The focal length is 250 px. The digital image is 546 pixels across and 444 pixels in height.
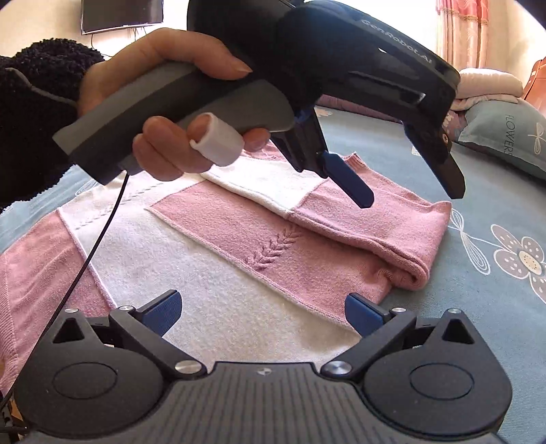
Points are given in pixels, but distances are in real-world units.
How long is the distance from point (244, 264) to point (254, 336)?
0.223ft

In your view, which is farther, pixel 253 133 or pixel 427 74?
pixel 253 133

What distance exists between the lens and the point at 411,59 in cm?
6.9

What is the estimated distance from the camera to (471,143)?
0.490 m

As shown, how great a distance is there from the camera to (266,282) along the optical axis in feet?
0.649

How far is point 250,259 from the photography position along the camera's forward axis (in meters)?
0.218

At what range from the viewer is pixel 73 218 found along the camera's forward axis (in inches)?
11.36

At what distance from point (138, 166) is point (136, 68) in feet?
0.177

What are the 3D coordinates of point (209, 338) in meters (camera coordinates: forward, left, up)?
(0.161, 0.037, -0.070)

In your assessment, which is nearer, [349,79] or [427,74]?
[427,74]

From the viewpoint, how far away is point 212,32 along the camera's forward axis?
0.315 feet

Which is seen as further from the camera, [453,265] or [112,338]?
[453,265]

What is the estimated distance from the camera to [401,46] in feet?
0.222

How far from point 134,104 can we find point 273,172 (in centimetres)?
25.4

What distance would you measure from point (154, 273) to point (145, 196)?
153 mm

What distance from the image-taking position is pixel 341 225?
23.8 cm

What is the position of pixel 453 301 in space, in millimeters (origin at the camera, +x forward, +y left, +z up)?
(170, -163, -57)

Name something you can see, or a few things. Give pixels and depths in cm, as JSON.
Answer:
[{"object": "pink sweater", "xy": [307, 239], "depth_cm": 23.3}]
